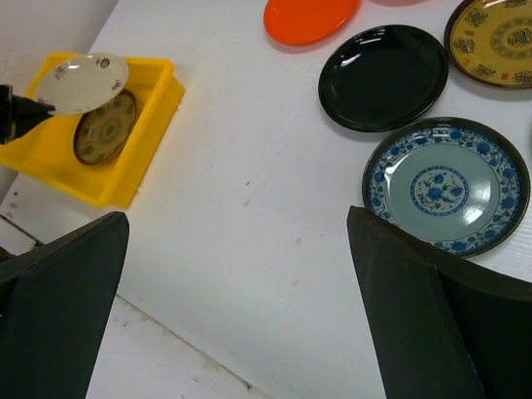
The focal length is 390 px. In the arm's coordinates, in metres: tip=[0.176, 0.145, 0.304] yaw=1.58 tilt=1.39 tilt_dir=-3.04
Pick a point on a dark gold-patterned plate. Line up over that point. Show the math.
Dark gold-patterned plate: at (500, 33)
Spot straight below the gripper: (380, 312)
Gap right in the image ≈ 0.180 m
Gap up in the image ≈ 0.274 m
Image right, in the arm's axes = (cos(yaw), sin(yaw)) = (cos(1.58), sin(1.58)) = (-0.009, 1.000)
Image up, in the arm's axes = (-sin(yaw), cos(yaw)) = (-1.000, -0.009)
Move = gap right × image right + gap up × image up = 0.180 × (-0.009, 1.000) + 0.274 × (-1.000, -0.009) = (-0.276, 0.178) m
Goal = tip + move = (0.176, 0.145) + (-0.276, 0.178) = (-0.100, 0.323) m
Length of the move = √((-0.276)² + 0.178²) = 0.328 m
Lined up to begin with (within 0.02 m)? 0.328 ≥ 0.02, so no
